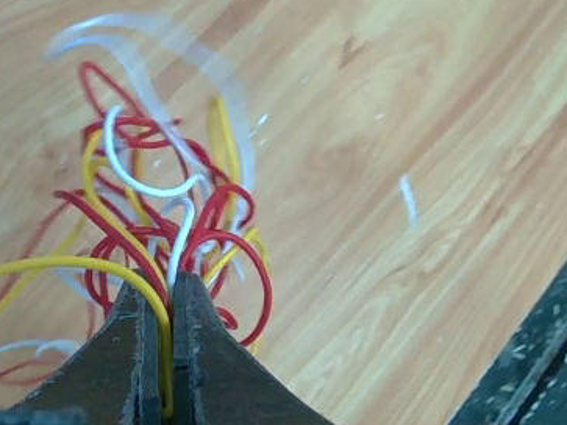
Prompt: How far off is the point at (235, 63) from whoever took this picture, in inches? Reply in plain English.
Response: From where the picture was taken, the point at (235, 63) is about 15.6 inches away.

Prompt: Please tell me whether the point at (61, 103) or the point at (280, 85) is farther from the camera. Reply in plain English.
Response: From the camera's viewpoint, the farther of the point at (61, 103) and the point at (280, 85) is the point at (280, 85).

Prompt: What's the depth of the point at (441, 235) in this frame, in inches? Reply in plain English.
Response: In camera coordinates, the point at (441, 235) has a depth of 17.5 inches.

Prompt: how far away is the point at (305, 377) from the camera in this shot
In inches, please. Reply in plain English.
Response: The point at (305, 377) appears at a camera distance of 15.5 inches.

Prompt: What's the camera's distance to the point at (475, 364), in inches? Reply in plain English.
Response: Relative to the camera, the point at (475, 364) sits at a depth of 17.5 inches.

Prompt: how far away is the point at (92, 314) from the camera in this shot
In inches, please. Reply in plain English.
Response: From the lens, the point at (92, 314) is about 13.6 inches away.

